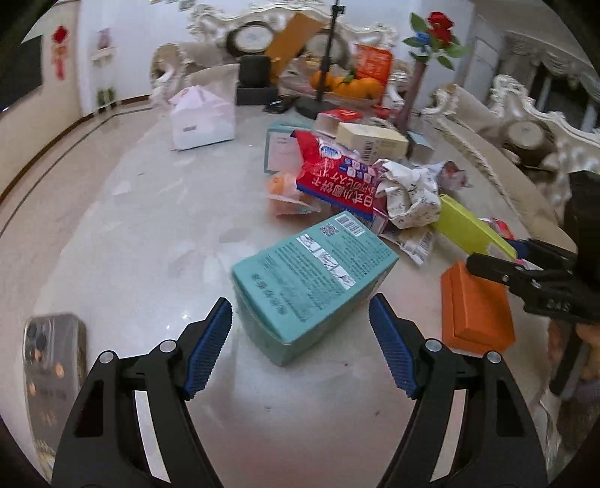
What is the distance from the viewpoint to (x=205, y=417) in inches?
3.60

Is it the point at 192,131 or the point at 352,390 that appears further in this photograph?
the point at 192,131

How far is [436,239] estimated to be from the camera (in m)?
0.219

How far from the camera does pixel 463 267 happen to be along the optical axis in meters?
0.156

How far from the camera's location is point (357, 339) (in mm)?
138

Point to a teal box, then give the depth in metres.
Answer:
[315, 274], 0.108 metres

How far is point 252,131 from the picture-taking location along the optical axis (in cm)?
33.0

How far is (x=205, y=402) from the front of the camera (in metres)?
0.098

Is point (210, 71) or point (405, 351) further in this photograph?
point (210, 71)

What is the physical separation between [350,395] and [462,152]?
3.886ft

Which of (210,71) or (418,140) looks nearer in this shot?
(418,140)

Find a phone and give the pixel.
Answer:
(53, 360)

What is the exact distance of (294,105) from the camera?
445 mm

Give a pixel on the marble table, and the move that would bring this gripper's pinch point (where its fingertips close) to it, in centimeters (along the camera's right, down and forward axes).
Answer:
(131, 225), offset (-15.5, -5.1, 4.0)

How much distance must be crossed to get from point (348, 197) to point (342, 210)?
12mm

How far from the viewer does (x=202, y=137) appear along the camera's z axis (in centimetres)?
27.1

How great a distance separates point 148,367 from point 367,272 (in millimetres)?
107

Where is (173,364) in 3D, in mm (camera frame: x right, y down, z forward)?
(-45, 43, 65)

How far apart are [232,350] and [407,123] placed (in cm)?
56.9

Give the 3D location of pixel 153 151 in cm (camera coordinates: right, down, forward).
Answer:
(-20.9, -13.2, 26.3)
